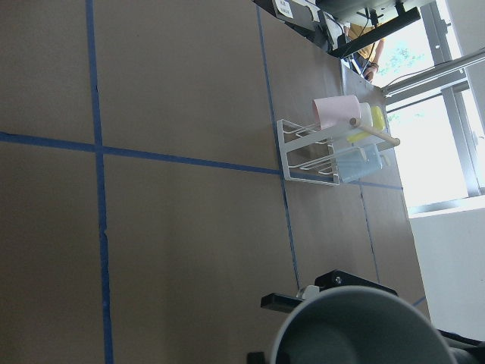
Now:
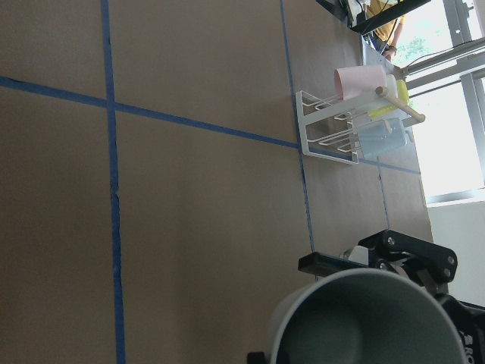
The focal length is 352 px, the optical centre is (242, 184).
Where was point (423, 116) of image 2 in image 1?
[397, 140]
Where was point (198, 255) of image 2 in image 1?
[183, 286]
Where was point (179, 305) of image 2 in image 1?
[166, 335]
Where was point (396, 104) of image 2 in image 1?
[371, 132]
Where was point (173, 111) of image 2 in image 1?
[158, 149]
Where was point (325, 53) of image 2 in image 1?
[305, 80]
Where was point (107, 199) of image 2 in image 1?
[96, 239]
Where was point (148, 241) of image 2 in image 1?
[135, 275]
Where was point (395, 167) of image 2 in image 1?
[376, 185]
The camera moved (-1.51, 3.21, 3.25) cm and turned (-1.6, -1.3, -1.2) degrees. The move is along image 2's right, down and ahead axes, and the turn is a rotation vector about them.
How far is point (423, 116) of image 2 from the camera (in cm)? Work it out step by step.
Match in image 1: (397, 140)
Lens distortion: small
Without the rotation = (397, 140) rotated by (1.6, 1.3, 1.2) degrees = (408, 133)
Parallax in y = 133 - 116 = 17 px
Pixels from centre = 133 - 184 = -51 px
Depth = (focal length * move down - pixels from centre * move ahead) / parallax = (352 * 3.21 - (-51) * 3.25) / 17 = (1129.92 - (-165.75)) / 17 = 1295.67 / 17 = 76.2 cm
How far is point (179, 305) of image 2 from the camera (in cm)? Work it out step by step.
Match in image 1: (166, 335)
Lens distortion: small
Without the rotation = (166, 335) rotated by (1.6, 1.3, 1.2) degrees = (172, 321)
Parallax in y = 321 - 305 = 16 px
Pixels from centre = 321 - 184 = 137 px
Depth = (focal length * move down - pixels from centre * move ahead) / parallax = (352 * 3.21 - 137 * 3.25) / 16 = (1129.92 - 445.25) / 16 = 684.67 / 16 = 42.8 cm
